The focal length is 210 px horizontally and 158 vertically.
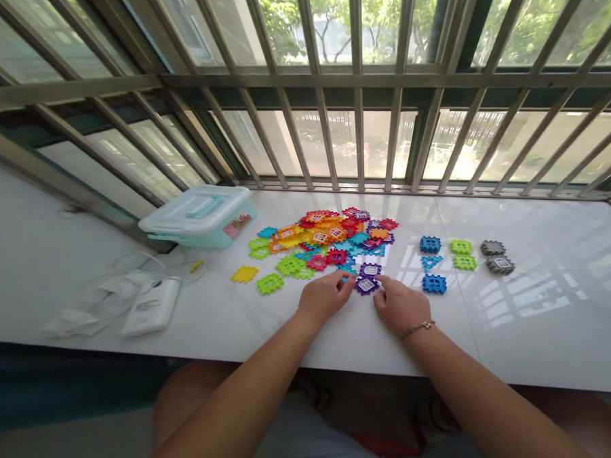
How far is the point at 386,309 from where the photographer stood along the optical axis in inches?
14.85

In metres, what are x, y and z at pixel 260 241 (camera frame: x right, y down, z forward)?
(-0.121, 0.049, 0.666)

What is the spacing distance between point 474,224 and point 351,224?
62.4 cm

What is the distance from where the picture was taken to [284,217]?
2.871 ft

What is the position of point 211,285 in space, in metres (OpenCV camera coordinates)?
(-0.216, 0.179, 0.592)

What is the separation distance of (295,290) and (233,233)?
0.305 metres

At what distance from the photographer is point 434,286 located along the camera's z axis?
1.373 ft

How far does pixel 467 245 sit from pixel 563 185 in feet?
1.689

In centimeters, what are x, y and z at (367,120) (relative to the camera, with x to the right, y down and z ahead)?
(155.6, -367.8, 514.5)

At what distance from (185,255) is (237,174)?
1.529 feet

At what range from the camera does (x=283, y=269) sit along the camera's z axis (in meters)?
0.569

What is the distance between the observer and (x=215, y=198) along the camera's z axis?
0.675 metres

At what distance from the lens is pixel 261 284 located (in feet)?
1.790

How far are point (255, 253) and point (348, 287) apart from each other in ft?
1.012

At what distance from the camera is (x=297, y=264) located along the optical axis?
56.5 cm

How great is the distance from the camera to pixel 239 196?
67.1cm

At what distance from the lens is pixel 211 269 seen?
633mm
